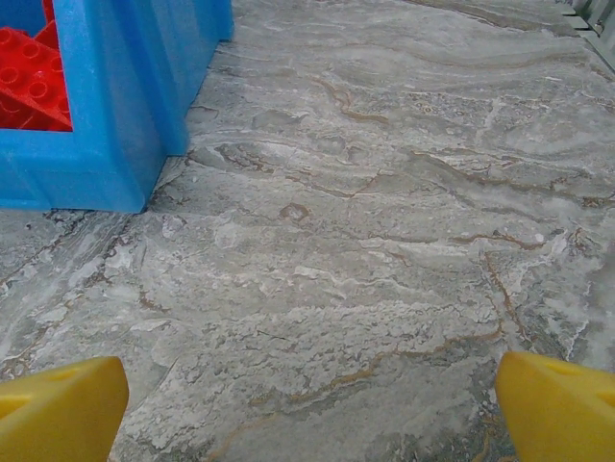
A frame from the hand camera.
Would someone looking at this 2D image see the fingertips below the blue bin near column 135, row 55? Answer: Yes.
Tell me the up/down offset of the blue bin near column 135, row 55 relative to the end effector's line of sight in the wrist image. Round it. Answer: 3 inches up.
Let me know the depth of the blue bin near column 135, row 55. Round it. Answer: ~6 inches.
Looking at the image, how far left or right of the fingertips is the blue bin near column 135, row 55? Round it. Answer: 3 inches to the left.
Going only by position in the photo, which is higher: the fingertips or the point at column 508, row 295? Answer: The point at column 508, row 295.
